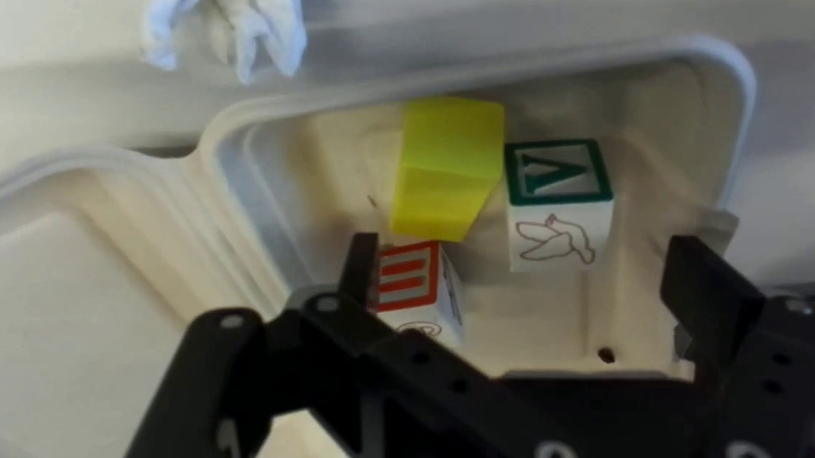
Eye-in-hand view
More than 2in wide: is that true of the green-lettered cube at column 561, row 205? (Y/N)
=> N.
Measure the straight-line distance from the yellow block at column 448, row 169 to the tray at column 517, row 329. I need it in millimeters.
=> Approx. 123mm.
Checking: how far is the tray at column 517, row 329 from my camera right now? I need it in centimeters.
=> Approx. 25.5cm.
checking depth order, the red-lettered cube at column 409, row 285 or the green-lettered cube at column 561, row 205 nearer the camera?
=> The green-lettered cube.
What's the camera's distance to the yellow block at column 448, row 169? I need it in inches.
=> Approx. 6.4in.
